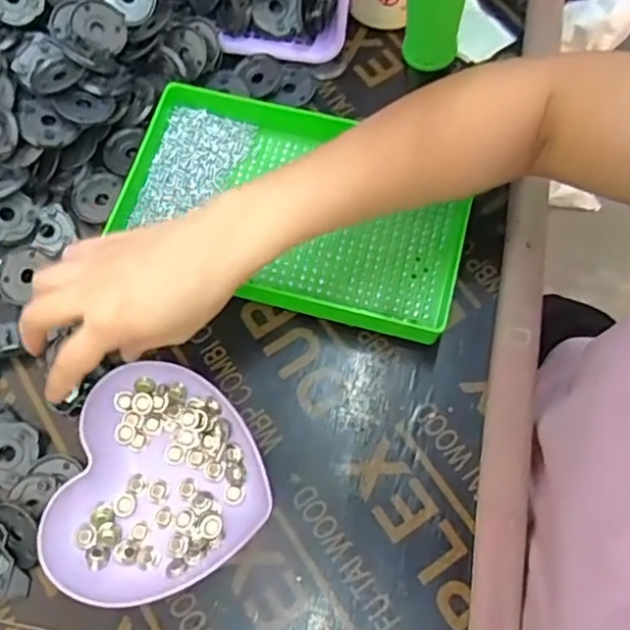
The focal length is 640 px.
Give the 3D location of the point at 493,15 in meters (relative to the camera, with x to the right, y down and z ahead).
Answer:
(0.149, -0.251, 0.536)

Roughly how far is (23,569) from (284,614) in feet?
0.544

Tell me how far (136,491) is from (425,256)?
256 millimetres

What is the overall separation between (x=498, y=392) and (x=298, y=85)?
0.291m

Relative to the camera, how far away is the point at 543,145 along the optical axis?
385 millimetres

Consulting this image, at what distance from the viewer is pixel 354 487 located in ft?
1.379

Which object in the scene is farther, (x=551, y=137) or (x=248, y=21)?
(x=248, y=21)

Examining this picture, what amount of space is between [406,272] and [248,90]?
0.665 feet

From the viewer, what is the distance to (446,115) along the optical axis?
1.239 feet

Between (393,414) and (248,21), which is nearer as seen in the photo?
(393,414)

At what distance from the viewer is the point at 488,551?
1.324 feet

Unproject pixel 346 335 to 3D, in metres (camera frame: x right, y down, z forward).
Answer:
(0.023, 0.014, 0.457)

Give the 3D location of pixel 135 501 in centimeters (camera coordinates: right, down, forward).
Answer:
(-11.6, 12.1, 41.6)

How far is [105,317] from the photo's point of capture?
35.7 cm

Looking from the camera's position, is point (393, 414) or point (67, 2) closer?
point (393, 414)

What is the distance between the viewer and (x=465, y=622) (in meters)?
0.390

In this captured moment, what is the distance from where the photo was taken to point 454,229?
1.536 feet

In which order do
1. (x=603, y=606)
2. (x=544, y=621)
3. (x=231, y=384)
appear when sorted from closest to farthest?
1. (x=603, y=606)
2. (x=544, y=621)
3. (x=231, y=384)

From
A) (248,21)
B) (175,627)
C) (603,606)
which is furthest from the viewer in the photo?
(248,21)

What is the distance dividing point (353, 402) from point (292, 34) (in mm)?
304

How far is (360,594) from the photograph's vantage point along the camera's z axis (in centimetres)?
39.7

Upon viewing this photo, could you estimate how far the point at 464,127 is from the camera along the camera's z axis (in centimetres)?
37.7

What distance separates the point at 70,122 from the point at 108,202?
0.064 m
